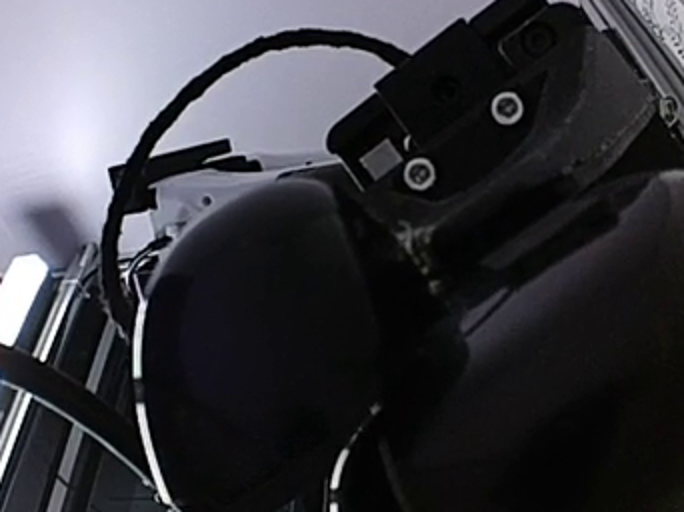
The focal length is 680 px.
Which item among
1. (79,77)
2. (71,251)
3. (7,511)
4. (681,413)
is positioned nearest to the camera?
(681,413)

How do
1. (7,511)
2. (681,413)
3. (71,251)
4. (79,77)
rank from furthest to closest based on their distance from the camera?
(71,251), (79,77), (7,511), (681,413)

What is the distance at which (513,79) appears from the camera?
13.5 centimetres

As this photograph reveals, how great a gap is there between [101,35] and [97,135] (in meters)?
0.15

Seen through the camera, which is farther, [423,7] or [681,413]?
[423,7]

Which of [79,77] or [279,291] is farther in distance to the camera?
[79,77]

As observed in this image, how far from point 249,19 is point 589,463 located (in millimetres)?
747

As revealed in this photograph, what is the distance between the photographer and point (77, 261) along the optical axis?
97.9 centimetres

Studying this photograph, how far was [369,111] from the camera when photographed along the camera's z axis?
16.0 centimetres

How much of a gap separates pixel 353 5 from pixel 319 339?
28.16 inches

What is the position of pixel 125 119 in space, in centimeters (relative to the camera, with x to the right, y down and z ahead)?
(-27.4, -17.0, 81.8)

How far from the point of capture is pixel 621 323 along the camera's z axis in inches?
1.55

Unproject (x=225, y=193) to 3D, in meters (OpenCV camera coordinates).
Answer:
(-0.064, -0.034, 0.366)

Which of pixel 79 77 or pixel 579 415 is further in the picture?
pixel 79 77

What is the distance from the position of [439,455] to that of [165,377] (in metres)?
0.02

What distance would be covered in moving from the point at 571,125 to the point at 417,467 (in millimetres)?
56

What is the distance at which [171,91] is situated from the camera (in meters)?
0.79

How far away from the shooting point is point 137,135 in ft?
2.74

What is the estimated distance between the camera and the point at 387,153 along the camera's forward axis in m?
0.16

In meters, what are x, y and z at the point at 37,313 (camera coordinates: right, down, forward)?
(-0.423, 0.085, 0.886)

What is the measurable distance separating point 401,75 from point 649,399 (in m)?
0.12

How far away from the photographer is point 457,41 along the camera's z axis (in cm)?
14.6

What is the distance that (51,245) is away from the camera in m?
0.98
